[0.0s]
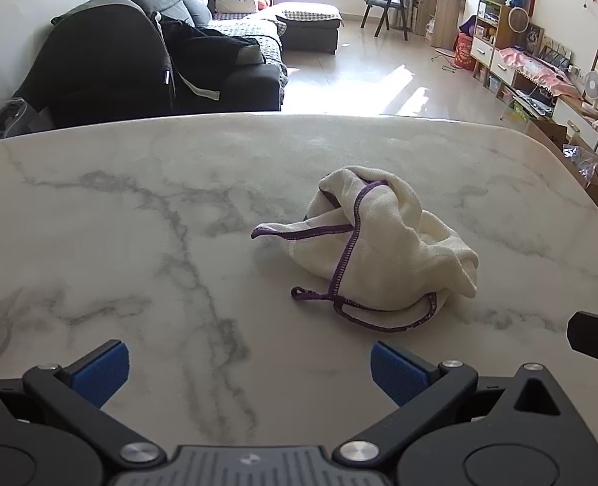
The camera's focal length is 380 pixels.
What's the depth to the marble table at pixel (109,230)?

29cm.

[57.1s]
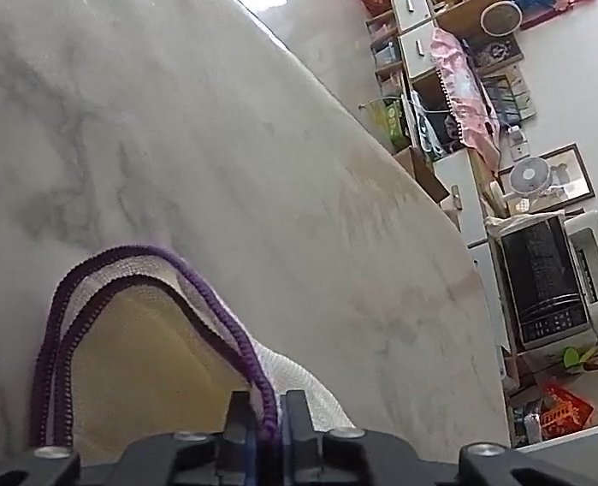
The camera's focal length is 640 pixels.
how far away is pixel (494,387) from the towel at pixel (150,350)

41cm.

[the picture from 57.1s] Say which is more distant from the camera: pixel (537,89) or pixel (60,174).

Pixel (537,89).

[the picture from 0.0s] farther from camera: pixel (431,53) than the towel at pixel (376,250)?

Yes.

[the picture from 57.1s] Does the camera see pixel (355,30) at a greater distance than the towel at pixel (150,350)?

Yes.

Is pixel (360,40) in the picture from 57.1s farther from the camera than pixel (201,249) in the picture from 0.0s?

Yes.

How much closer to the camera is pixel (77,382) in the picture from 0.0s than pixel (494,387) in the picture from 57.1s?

45cm.

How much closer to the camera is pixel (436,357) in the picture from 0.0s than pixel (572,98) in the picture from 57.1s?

257cm.

